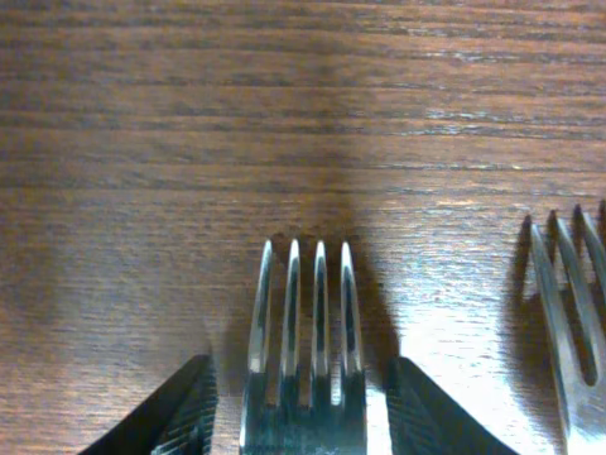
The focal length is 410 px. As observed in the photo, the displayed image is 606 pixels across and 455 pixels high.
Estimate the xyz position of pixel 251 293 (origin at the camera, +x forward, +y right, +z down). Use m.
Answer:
(0.093, -0.012, 0.015)

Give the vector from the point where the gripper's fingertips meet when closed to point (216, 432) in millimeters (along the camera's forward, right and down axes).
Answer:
(7, -20, 17)

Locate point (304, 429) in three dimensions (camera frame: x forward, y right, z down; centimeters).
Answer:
(8.1, 0.0, 4.0)

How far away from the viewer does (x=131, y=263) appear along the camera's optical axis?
0.091 metres

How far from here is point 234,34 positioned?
0.080 meters

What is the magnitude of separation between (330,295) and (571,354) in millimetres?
51

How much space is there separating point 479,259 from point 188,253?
0.213 ft

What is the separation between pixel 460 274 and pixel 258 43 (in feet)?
0.217

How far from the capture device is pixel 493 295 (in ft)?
0.310

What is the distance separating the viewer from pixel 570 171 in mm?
88

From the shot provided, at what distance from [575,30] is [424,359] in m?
0.077

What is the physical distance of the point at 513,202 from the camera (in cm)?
8.9

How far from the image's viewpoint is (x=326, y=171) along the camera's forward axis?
0.286 feet

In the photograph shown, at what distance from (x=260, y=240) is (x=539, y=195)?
6.1cm

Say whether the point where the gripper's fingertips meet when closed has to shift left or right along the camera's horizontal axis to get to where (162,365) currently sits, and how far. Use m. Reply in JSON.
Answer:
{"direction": "left", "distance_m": 0.032}

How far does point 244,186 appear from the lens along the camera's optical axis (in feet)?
0.287

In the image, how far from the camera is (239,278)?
9.2 cm

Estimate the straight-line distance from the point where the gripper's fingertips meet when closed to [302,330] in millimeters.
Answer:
11

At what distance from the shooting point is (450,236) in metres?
0.091

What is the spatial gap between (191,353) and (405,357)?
51mm

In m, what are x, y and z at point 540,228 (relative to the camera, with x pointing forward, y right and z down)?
(0.091, 0.053, 0.000)
